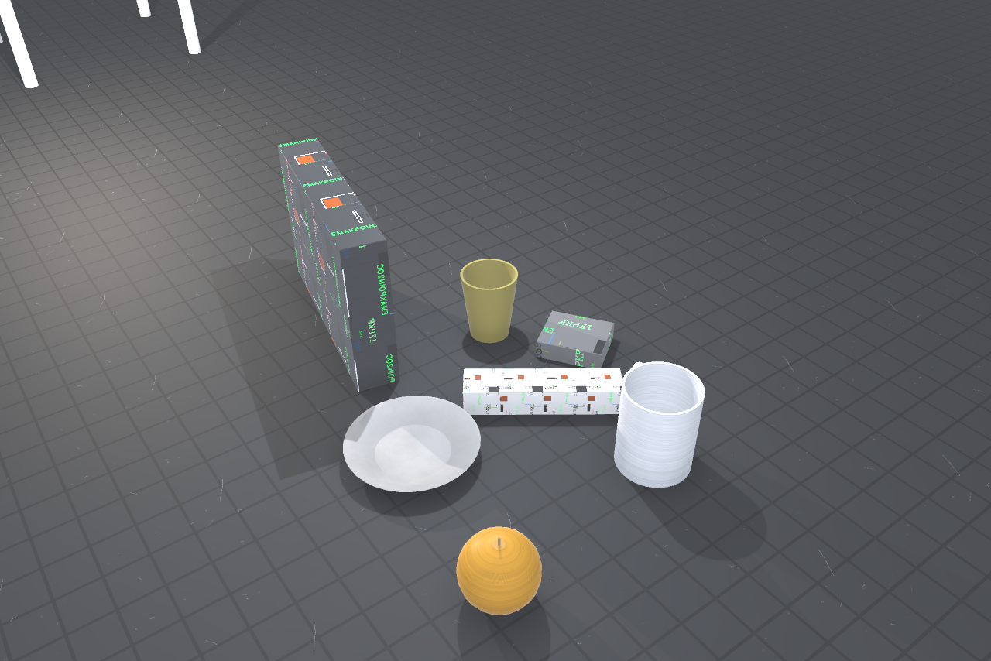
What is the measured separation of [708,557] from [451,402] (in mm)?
345

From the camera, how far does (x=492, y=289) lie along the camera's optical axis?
108.6cm

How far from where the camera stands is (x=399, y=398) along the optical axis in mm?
1029

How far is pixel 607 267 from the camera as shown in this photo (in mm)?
1303

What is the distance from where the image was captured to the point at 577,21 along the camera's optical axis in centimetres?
229.4

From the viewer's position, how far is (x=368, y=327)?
1021 millimetres

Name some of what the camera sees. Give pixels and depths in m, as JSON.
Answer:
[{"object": "cup", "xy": [489, 302], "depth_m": 1.100}, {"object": "box", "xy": [574, 340], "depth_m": 1.112}]

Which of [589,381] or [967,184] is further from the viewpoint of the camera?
[967,184]

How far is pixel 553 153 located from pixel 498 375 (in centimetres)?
71.9

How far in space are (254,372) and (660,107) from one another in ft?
3.63

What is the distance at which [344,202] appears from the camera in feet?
3.40

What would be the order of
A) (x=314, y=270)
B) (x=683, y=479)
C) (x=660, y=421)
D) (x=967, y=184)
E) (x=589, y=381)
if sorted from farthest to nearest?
(x=967, y=184)
(x=314, y=270)
(x=589, y=381)
(x=683, y=479)
(x=660, y=421)

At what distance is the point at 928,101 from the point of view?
182.8 centimetres

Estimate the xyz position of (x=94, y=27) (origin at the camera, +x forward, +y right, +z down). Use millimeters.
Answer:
(2269, -1070, -809)

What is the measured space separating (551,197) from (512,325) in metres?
0.38

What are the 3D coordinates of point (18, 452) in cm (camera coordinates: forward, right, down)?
(98.8, -55.4, 14.2)

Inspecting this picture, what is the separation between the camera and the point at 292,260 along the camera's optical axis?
1.32 meters

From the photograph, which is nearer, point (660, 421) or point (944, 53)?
point (660, 421)
